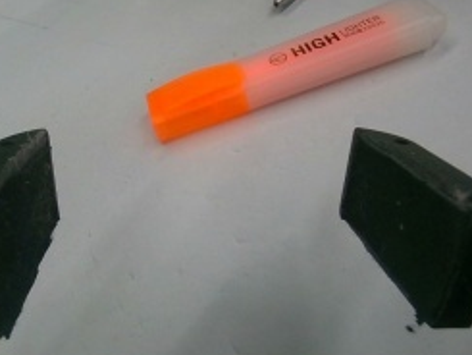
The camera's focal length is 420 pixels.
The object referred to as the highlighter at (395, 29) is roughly 12.0 cm long.
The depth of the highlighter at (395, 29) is 16.1 cm.
